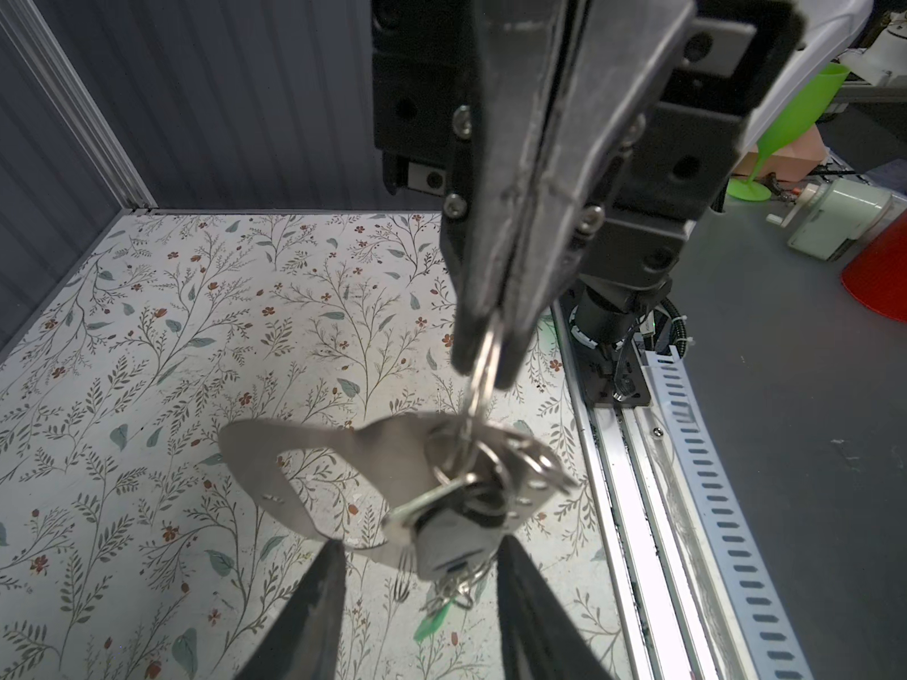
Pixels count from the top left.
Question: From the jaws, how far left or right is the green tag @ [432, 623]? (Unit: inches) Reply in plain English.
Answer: To be in line with the green tag @ [432, 623], the fingertips should slide 0.5 in to the right.

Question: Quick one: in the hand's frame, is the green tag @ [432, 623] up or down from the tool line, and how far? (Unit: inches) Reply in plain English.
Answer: The TCP, moving up or down in the end effector's frame to center on the green tag @ [432, 623], needs to go 9.3 in down.

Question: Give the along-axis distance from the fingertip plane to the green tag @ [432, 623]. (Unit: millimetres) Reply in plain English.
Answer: Along the gripper's pointing direction, the green tag @ [432, 623] lies ahead of the fingertips by 116 mm.

